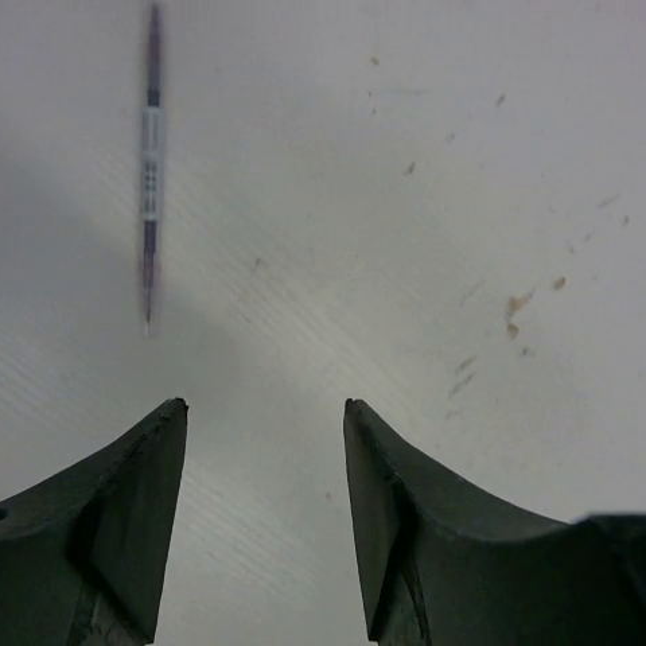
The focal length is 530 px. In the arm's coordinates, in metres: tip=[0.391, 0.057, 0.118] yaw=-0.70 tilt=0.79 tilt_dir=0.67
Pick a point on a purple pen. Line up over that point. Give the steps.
Purple pen: at (148, 175)
Where the gripper would land: (237, 361)
Offset right in the image ≈ -0.040 m
Offset up in the image ≈ 0.085 m
Image right, in the arm's axes = (cos(yaw), sin(yaw)) = (cos(-0.70), sin(-0.70)) = (0.765, -0.644)
Image up, in the arm's axes = (-sin(yaw), cos(yaw)) = (0.644, 0.765)
Move = offset right × image right + offset up × image up = -0.040 × (0.765, -0.644) + 0.085 × (0.644, 0.765) = (0.024, 0.091) m
Target = tip + move = (0.391, 0.057) + (0.024, 0.091) = (0.415, 0.148) m
Distance to move = √(0.024² + 0.091²) = 0.094 m
Lined up before the move (within 0.02 m)? 0.094 ≥ 0.02, so no
